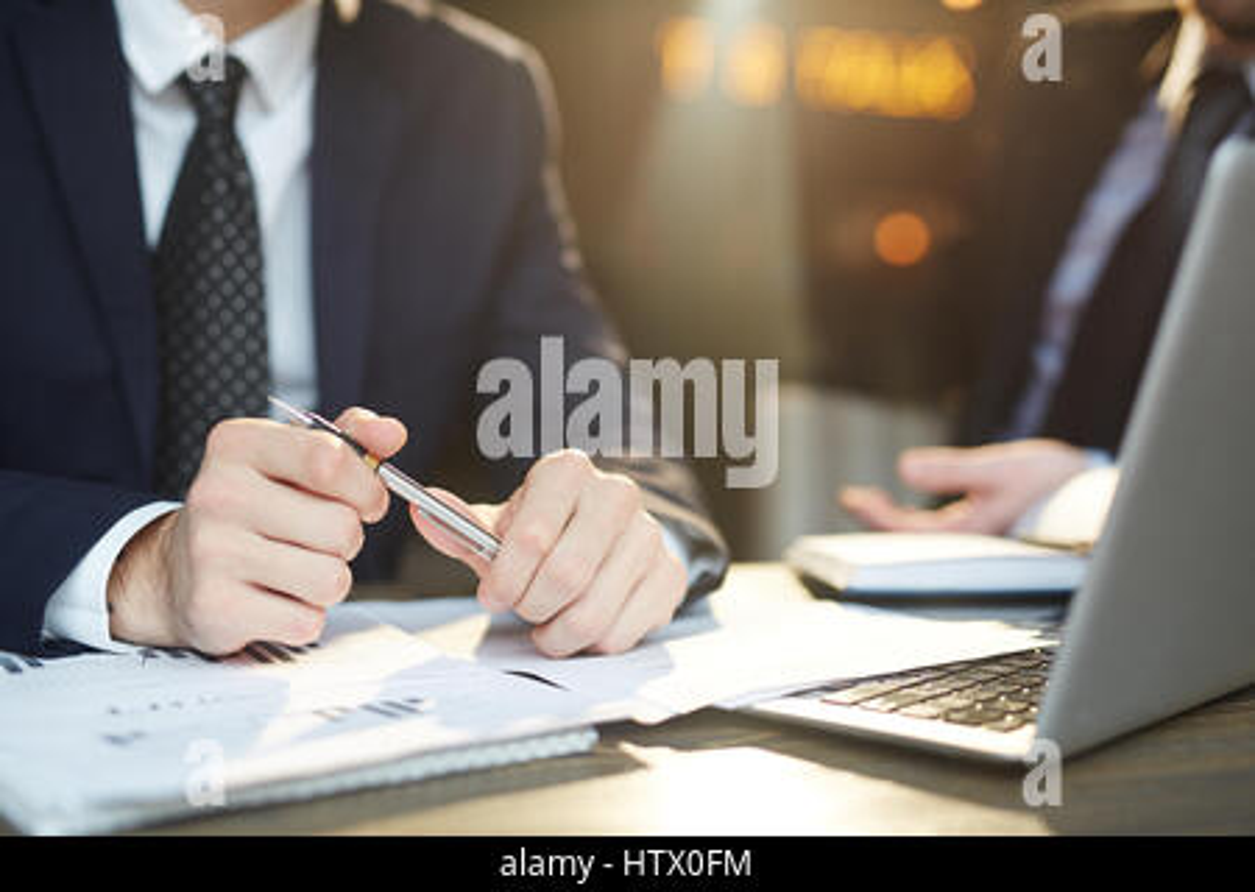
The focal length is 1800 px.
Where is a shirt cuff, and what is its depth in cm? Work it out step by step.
Location: (93, 583)
Endpoints: (65, 636), (154, 503)
Apparent span = √((154 − 65)² + (636 − 503)²) = 160 px
True span ≈ 6.9 cm
Depth = focal length × true span / apparent span = 1800 × 6.9 / 160 = 77.6 cm
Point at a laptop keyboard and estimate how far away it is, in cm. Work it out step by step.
Location: (955, 692)
Endpoints: (804, 695), (1044, 687)
Apparent span = √((1044 − 804)² + (695 − 687)²) = 240 px
True span ≈ 9.6 cm
Depth = focal length × true span / apparent span = 1800 × 9.6 / 240 = 72.0 cm
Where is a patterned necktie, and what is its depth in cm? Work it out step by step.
Location: (210, 285)
Endpoints: (177, 497), (227, 62)
Apparent span = √((227 − 177)² + (497 − 62)²) = 438 px
True span ≈ 25.5 cm
Depth = focal length × true span / apparent span = 1800 × 25.5 / 438 = 104.8 cm
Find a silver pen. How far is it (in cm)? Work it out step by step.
Location: (405, 486)
Endpoints: (271, 397), (497, 550)
Apparent span = √((497 − 271)² + (550 − 397)²) = 273 px
True span ≈ 11.6 cm
Depth = focal length × true span / apparent span = 1800 × 11.6 / 273 = 76.5 cm
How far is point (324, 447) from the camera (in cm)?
73.0
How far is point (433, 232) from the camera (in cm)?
120.9
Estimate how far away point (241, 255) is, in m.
1.052
